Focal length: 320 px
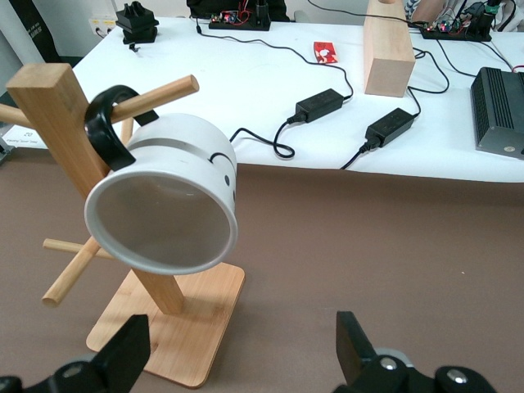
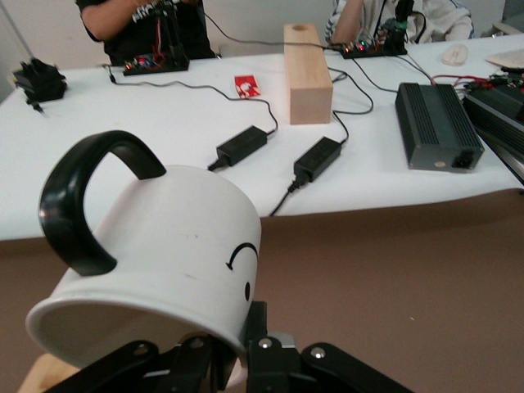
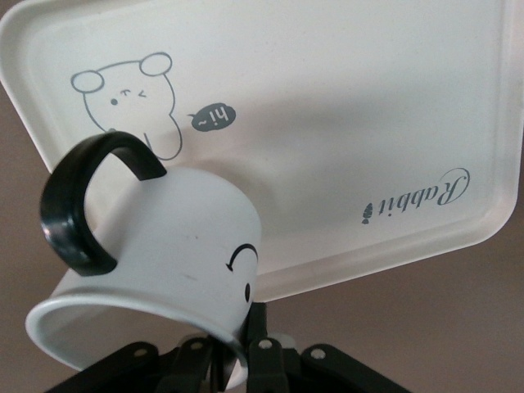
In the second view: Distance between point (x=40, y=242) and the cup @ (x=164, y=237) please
~52.0 cm
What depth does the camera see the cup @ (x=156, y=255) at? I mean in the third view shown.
~11.8 cm
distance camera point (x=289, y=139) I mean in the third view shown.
~21.0 cm
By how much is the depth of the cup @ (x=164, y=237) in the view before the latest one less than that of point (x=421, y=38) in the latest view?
7.0 cm
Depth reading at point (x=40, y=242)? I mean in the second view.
~52.1 cm
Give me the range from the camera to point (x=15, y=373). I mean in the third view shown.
~25.3 cm
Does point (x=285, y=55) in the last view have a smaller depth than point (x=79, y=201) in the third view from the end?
yep
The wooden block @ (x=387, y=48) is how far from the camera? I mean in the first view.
~74.0 cm
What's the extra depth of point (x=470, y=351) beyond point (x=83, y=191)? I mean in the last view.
~21.0 cm
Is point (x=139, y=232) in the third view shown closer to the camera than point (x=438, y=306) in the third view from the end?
yep
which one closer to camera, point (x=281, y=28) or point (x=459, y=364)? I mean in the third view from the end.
point (x=459, y=364)
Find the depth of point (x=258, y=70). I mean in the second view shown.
~94.4 cm
